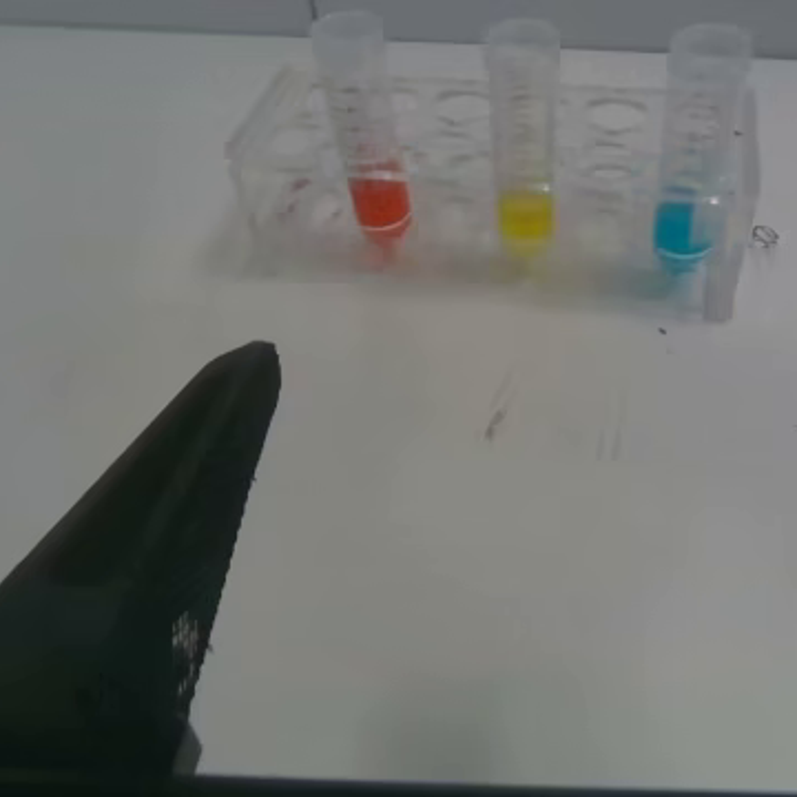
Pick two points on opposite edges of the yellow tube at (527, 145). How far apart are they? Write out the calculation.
Physical span ≈ 2.7 cm
Endpoints: (492, 145), (554, 145)
Span in pixels = 554 - 492 = 62 px
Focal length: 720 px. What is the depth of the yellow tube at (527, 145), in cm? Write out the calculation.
Depth = focal length × physical span / span in pixels = 720 × 2.7 / 62 = 31.4 cm
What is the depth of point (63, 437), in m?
0.34
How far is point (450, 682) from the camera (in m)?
0.25
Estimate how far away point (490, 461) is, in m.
0.31
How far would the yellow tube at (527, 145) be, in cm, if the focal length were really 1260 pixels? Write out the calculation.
Depth = focal length × physical span / span in pixels = 1260 × 2.7 / 62 = 54.9 cm
